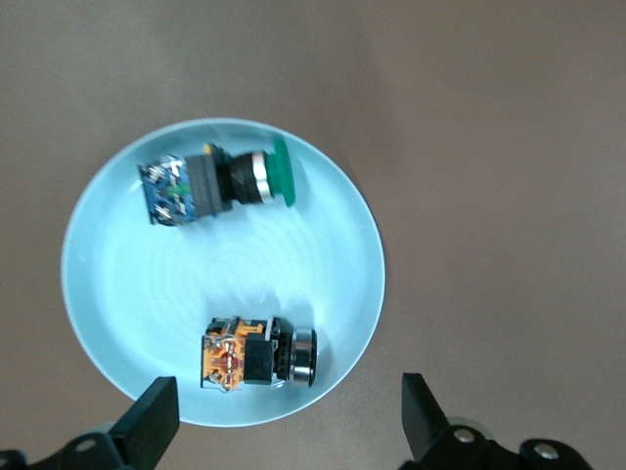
(1) Find the distance between the spot at (117, 166) and the spot at (610, 109). I need it in cm.
Solution: distance from the spot at (117, 166) to the spot at (610, 109) is roughly 29.8 centimeters
(2) The spot at (320, 306) is how far from the spot at (197, 360) in cm?
Solution: The vector from the spot at (197, 360) to the spot at (320, 306) has a length of 8.5 centimeters.
(3) What's the camera depth reading for the spot at (226, 407) in cm?
Solution: The camera is separated from the spot at (226, 407) by 23.5 centimeters.
(4) Let me know the depth of the spot at (16, 297). I need it in cm.
Solution: The camera sees the spot at (16, 297) at a depth of 22.8 centimeters.
(5) If I'm looking through this camera, how far away is the spot at (197, 360) in cm?
Solution: The distance from the camera to the spot at (197, 360) is 24.0 centimeters.
